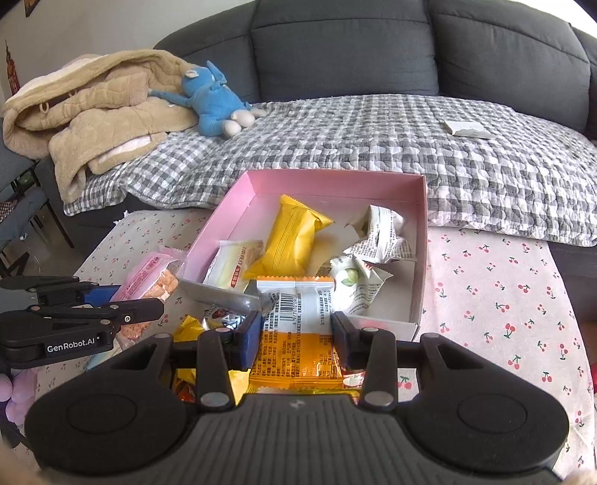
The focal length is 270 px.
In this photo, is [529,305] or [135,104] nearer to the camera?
[529,305]

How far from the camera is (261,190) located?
16.34 inches

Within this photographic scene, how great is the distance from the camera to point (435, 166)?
0.334 m

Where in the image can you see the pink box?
[419,239]

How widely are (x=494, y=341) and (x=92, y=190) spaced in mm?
916

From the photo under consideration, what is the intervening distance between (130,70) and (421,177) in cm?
99.3

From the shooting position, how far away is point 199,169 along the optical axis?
1.661 feet

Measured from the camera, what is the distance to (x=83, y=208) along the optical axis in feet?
2.143

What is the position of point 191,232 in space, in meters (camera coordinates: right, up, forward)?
(-0.172, 0.035, 0.433)

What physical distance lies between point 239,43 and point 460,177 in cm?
86.4

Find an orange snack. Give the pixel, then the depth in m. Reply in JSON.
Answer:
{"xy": [294, 336], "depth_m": 0.127}

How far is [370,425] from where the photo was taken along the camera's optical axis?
4.7 centimetres

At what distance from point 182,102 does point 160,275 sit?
771 millimetres

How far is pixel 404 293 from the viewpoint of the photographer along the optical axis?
0.261m

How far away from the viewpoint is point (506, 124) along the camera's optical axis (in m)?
0.441

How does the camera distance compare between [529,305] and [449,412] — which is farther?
[529,305]

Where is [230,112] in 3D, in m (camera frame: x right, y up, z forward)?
(-0.182, 0.389, 0.684)

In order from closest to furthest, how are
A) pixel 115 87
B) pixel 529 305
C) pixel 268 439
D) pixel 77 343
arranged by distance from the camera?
1. pixel 268 439
2. pixel 77 343
3. pixel 529 305
4. pixel 115 87

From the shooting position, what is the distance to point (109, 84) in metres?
0.620
